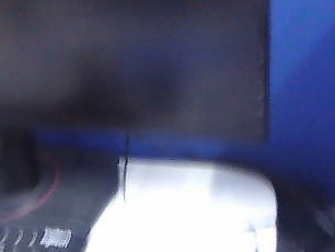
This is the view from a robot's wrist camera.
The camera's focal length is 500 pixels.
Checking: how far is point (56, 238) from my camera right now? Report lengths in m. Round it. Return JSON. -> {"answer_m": 0.49}
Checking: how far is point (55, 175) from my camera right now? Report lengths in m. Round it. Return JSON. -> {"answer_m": 0.63}
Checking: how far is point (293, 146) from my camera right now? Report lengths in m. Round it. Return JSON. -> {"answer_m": 0.59}
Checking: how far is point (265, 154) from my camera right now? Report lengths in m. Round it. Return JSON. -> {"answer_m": 0.61}
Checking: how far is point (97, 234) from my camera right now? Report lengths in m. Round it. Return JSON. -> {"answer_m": 0.55}
